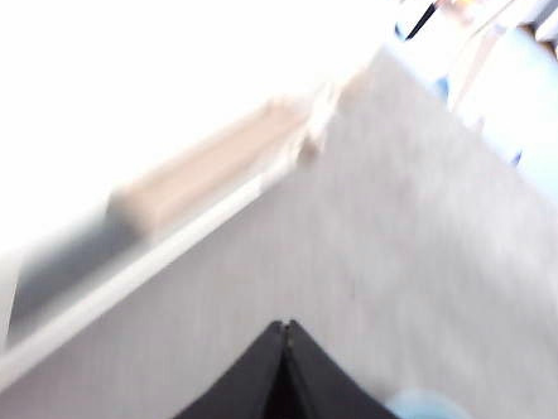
The image puts the oven at (23, 173) at a depth of 23.9cm.
Comparing the tan handle at (205, 167) with the spot at (511, 380), the object at greater depth is the spot at (511, 380).
Measured from the camera, the spot at (296, 265) is 53.7cm away.
From the camera's viewpoint, the farther of the spot at (162, 251) and the spot at (468, 317) is the spot at (468, 317).
As the crow flies, the tan handle at (205, 167) to the oven at (23, 173) is 9.1cm.
